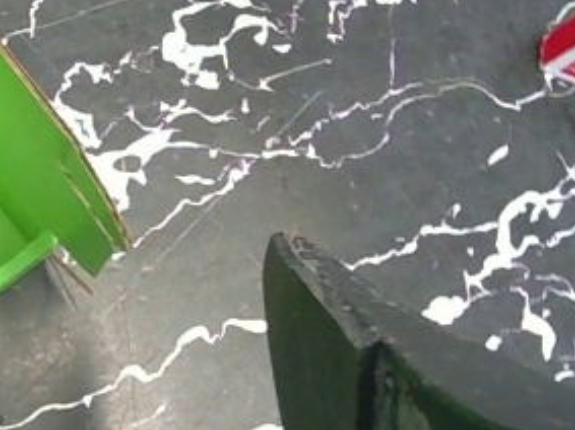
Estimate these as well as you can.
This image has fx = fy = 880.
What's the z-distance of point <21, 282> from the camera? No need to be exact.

approx. 26 cm

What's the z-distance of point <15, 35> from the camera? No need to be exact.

approx. 28 cm

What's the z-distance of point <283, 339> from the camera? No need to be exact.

approx. 14 cm

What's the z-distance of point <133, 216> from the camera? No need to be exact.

approx. 28 cm

